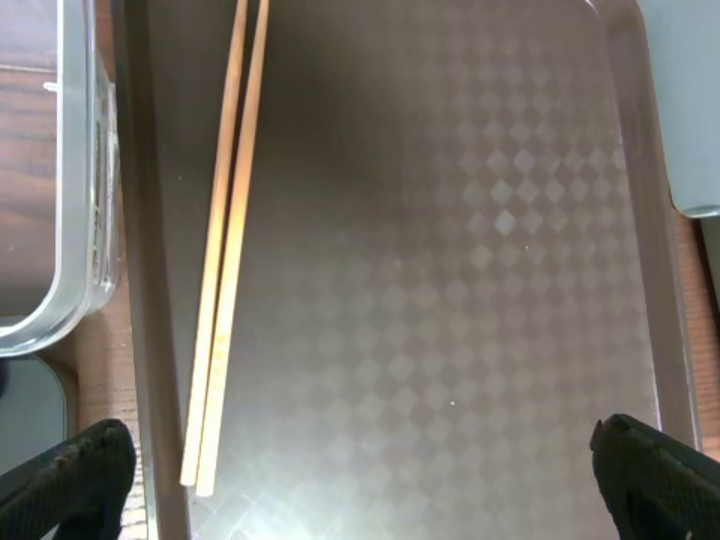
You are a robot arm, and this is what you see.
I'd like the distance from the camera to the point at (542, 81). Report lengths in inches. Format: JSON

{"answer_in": 11.4}

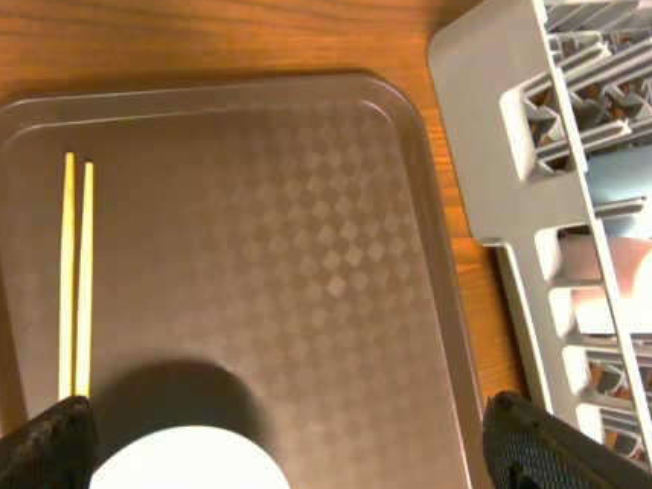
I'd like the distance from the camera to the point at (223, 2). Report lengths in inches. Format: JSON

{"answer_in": 13.0}

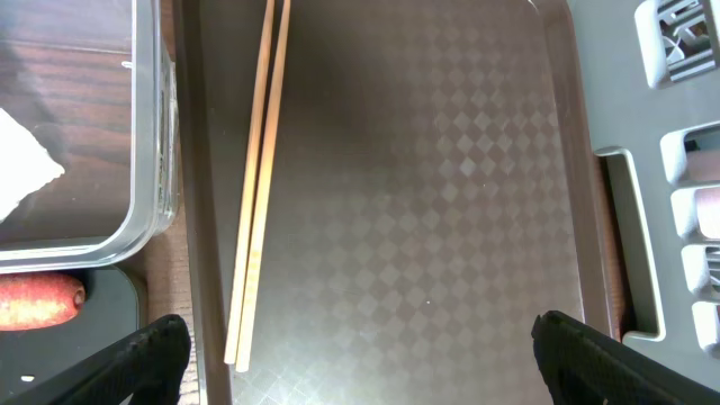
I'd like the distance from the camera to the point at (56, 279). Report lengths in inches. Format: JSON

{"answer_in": 7.2}

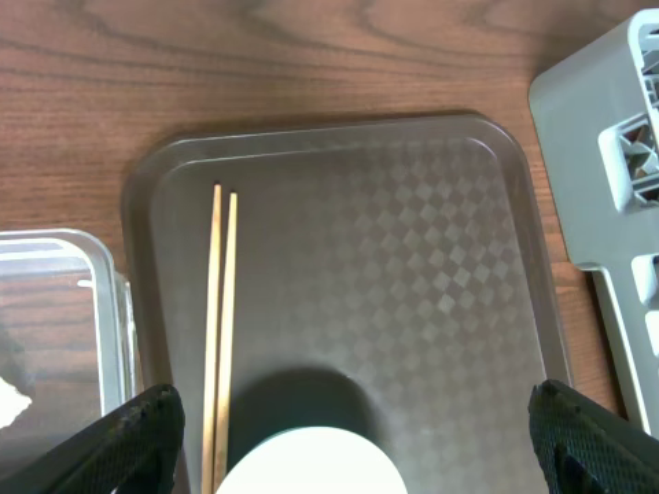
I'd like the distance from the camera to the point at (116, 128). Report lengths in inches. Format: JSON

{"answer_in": 12.0}

